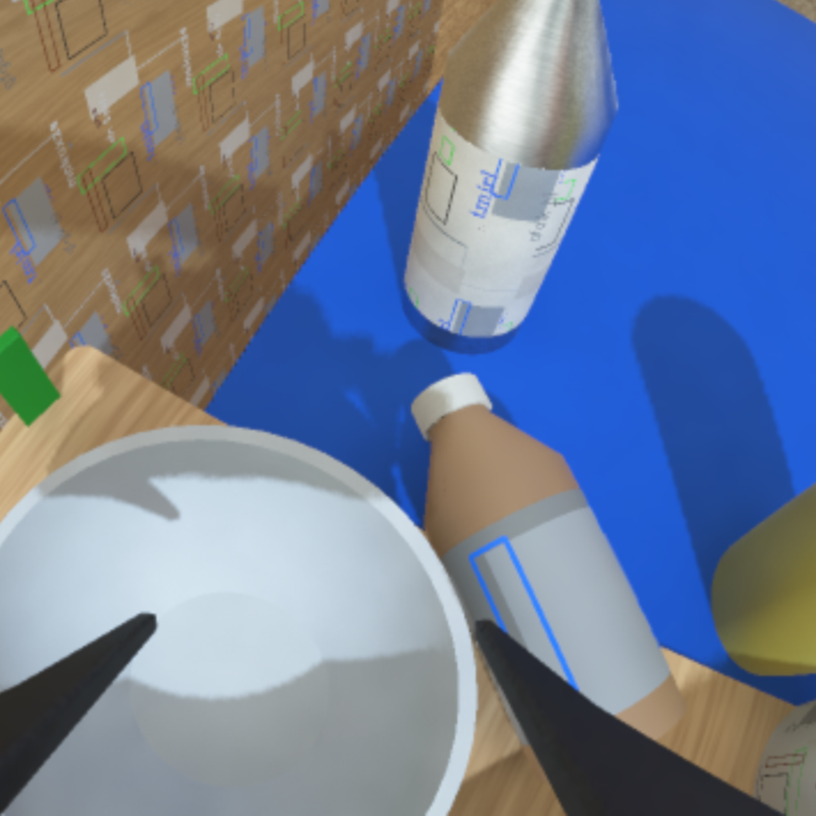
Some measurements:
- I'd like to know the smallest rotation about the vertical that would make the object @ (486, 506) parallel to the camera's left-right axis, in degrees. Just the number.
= 66
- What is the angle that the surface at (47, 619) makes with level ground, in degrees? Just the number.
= 64
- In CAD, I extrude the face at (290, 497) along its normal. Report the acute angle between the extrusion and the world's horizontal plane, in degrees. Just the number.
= 17
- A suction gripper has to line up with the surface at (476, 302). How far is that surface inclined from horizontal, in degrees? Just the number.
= 90
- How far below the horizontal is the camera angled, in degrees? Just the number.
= 60
